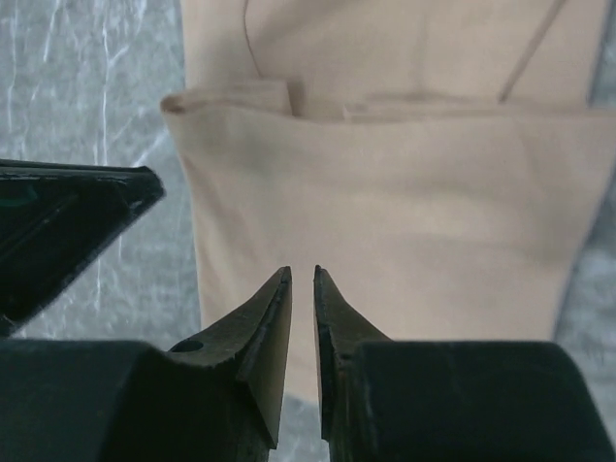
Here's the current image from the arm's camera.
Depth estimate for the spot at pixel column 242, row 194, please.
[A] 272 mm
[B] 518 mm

A

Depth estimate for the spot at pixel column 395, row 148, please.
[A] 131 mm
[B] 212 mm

B

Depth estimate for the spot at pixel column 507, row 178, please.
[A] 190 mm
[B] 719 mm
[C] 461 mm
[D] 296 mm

A

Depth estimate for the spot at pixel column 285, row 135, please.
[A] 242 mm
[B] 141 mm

A

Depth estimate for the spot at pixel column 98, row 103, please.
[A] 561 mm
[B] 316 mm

B

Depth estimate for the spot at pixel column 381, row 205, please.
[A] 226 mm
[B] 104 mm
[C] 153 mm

A

